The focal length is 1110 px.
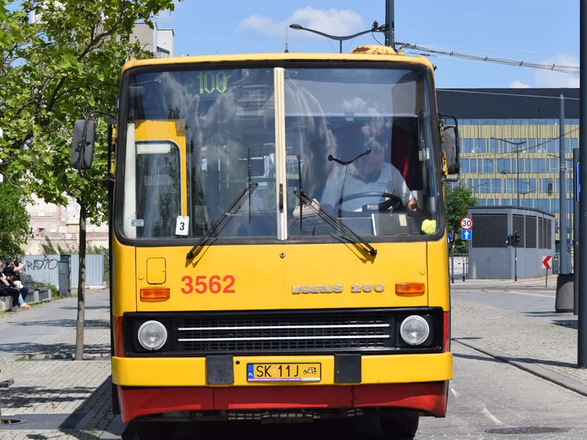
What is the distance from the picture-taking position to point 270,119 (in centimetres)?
789

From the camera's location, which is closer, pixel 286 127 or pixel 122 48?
pixel 286 127

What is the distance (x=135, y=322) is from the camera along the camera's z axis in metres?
7.60

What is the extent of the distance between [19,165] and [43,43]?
1.32m

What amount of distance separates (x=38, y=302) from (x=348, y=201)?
1180 inches

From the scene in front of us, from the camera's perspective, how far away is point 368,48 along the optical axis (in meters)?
8.53

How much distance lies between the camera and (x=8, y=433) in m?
8.94

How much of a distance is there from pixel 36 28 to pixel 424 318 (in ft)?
20.0

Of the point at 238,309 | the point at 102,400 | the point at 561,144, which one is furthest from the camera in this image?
the point at 561,144

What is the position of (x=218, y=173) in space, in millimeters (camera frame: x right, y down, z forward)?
(-524, -324, 7769)

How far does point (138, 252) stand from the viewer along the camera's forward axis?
7.62m

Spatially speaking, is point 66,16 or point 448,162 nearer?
point 448,162

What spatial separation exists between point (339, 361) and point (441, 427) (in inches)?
104

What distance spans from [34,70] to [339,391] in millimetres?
5255

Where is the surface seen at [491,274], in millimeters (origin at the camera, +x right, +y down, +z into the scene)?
(11505, 3199, 64905)

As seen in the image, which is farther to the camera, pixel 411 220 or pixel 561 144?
pixel 561 144

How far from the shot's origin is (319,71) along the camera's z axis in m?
8.04

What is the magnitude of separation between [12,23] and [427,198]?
315cm

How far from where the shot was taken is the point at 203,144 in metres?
7.84

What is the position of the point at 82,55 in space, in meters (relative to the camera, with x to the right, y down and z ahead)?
(-2.20, -1.72, 11.59)

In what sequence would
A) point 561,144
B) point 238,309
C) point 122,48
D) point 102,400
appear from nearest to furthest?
point 238,309, point 102,400, point 122,48, point 561,144

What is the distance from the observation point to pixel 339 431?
9.62 metres

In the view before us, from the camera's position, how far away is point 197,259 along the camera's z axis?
24.9ft
